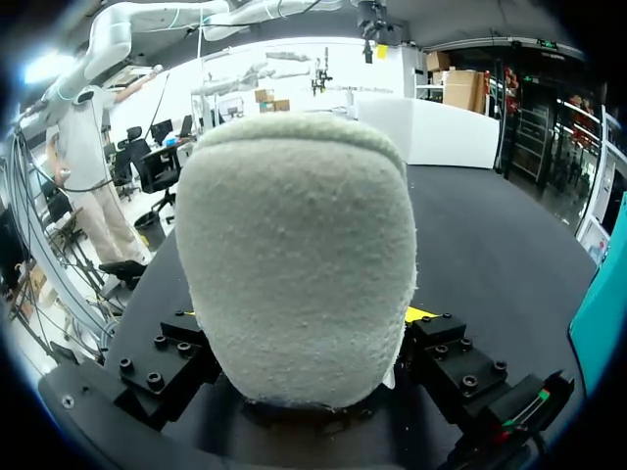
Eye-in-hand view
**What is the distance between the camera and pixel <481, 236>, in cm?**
18.2

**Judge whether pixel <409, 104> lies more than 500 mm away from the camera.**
No.

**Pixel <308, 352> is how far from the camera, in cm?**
4.7

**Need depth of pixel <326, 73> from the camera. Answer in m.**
1.307

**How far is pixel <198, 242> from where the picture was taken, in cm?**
4.4

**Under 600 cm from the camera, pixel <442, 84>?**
Yes.

